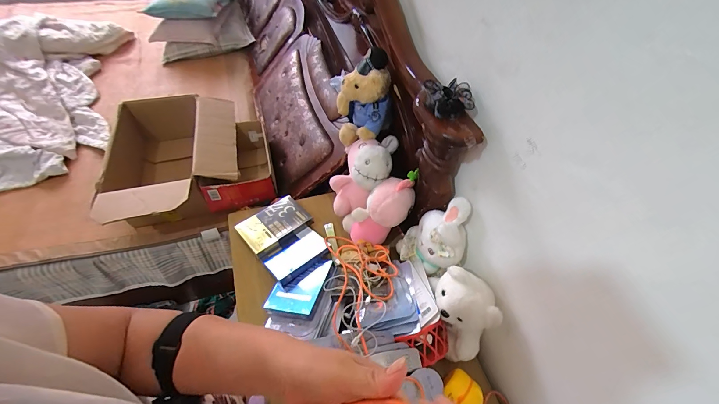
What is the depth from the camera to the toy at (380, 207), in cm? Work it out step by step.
Edges: (350, 237), (418, 172)
Real size across the view ≈ 23.7 cm
Size in pixels = √((418 − 350)² + (237 − 172)²) = 94 px
Focal length ≈ 320 px
Depth = focal length × real size / size in pixels = 320 × 23.7 / 94 = 80.7 cm
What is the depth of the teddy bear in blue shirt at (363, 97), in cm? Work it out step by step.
Edges: (371, 46), (368, 140)
Real size across the view ≈ 24.2 cm
Size in pixels = √((371 − 368)² + (140 − 46)²) = 94 px
Depth = focal length × real size / size in pixels = 320 × 24.2 / 94 = 82.4 cm
